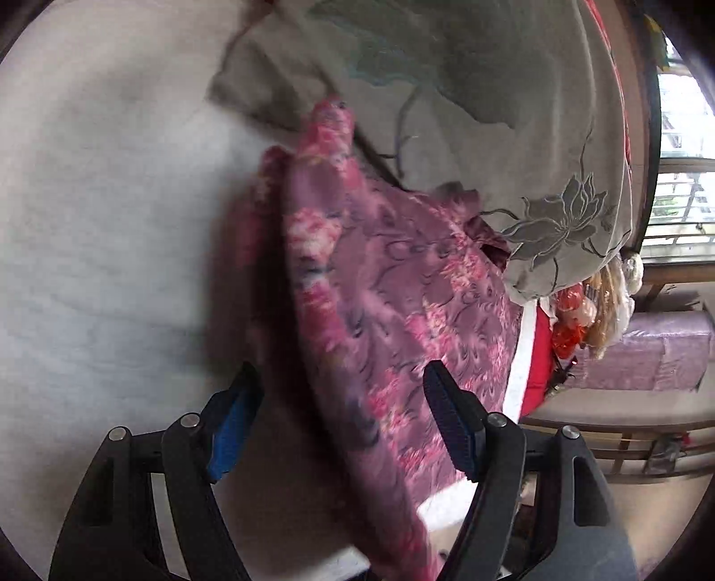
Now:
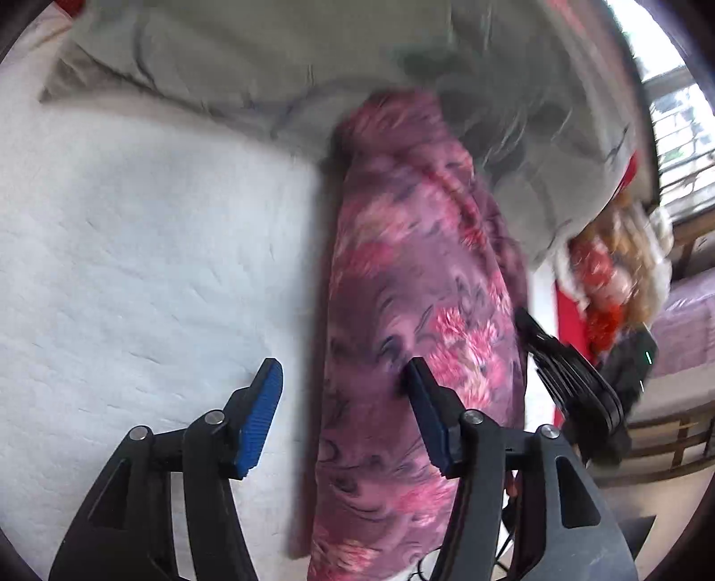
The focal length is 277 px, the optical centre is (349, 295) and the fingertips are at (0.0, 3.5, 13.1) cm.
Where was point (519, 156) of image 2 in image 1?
[554, 253]
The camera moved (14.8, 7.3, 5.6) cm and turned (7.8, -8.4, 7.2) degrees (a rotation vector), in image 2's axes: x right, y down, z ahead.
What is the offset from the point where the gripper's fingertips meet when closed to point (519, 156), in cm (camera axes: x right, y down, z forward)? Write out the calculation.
Match in image 1: (554, 253)
Lens distortion: too large to triangulate
Depth: about 20.0 cm
Right of the camera: about 16.1 cm
Down from the camera: about -13.0 cm
From the fingertips = (right, down, depth) - fingertips = (16.1, -13.0, 20.0) - (0.0, 3.5, 13.1) = (16.1, -16.5, 6.9) cm
Between the fingers? no
